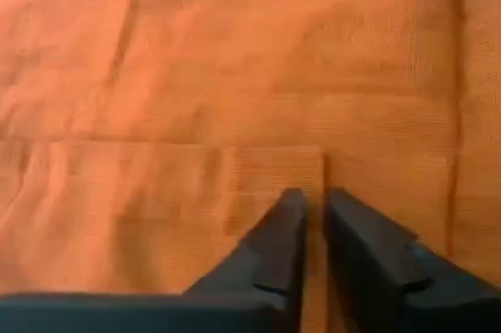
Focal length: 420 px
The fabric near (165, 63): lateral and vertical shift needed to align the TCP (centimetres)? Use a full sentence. For the TCP to aim directly at the fabric near (165, 63), the required in-plane correction is 4.6 cm to the left and 3.4 cm up.
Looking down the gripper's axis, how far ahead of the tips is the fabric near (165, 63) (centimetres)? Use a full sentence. Along the tool axis, the fabric near (165, 63) sits beyond the tool tip by 3.7 cm.
